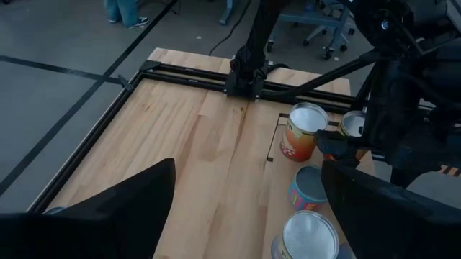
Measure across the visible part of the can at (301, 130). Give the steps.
Actual size ≈ 11.5 cm
Opposite edges: (288, 157), (315, 105)
Size in the image = √((315 − 288)² + (157 − 105)²) = 59 px
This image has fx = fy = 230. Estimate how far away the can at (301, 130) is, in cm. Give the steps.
Distance = focal length × actual size / size in the image = 230 × 11.5 / 59 = 44.8 cm
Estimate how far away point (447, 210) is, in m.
0.062
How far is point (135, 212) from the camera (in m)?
0.069
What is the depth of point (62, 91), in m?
2.026
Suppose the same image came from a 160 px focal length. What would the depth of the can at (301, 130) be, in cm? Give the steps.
Distance = focal length × actual size / size in the image = 160 × 11.5 / 59 = 31.2 cm
